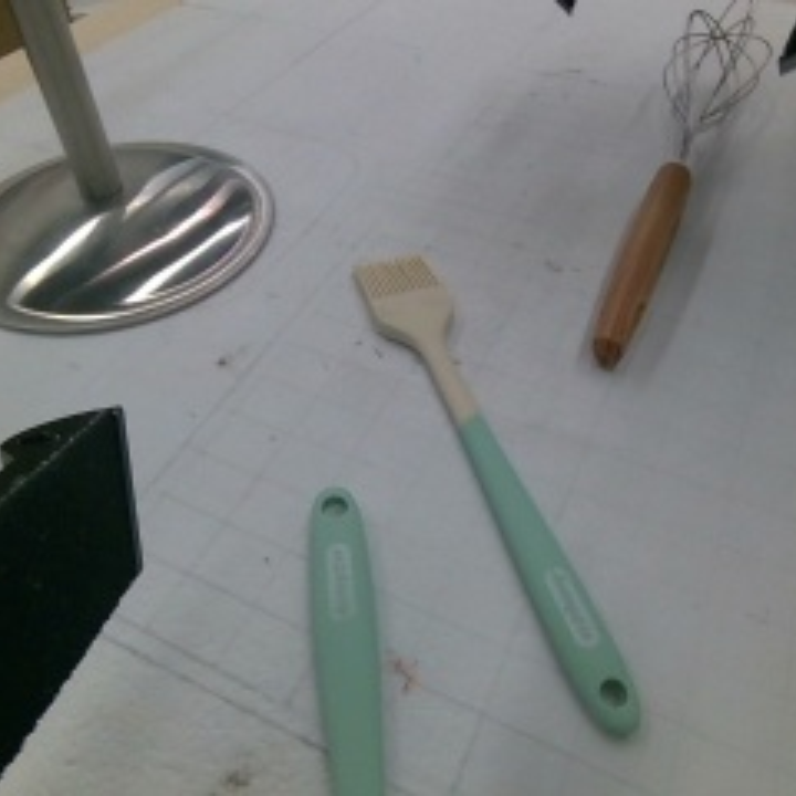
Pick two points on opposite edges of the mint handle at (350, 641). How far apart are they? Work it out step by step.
Physical span ≈ 1.8 cm
Edges: (313, 644), (379, 640)
Span in pixels = sqrt((379 - 313)^2 + (644 - 640)^2) = 66 px
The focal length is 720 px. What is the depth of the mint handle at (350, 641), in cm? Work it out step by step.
Depth = focal length * physical span / span in pixels = 720 * 1.8 / 66 = 19.6 cm
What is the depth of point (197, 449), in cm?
24.6
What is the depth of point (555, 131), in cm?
39.5
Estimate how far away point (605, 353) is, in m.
0.267
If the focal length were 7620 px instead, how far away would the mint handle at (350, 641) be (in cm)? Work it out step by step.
Depth = focal length * physical span / span in pixels = 7620 * 1.8 / 66 = 207.8 cm
